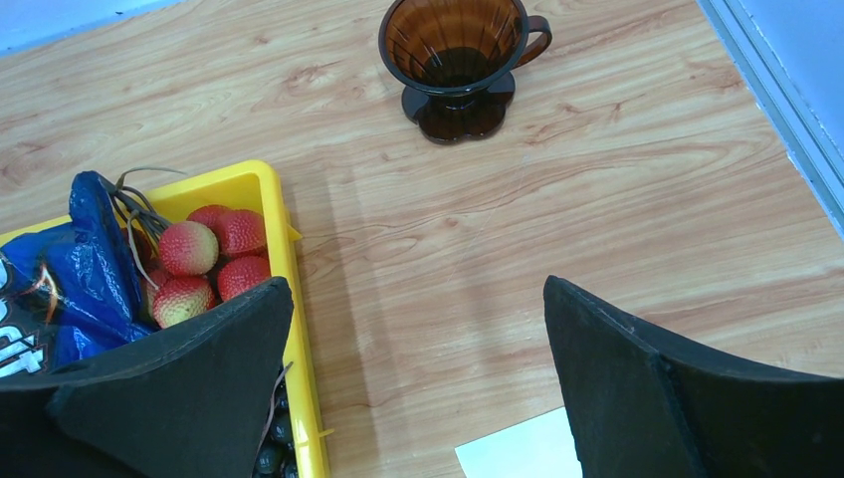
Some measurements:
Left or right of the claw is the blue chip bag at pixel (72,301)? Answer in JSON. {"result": "left"}
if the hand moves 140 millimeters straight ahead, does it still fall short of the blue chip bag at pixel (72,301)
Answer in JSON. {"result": false}
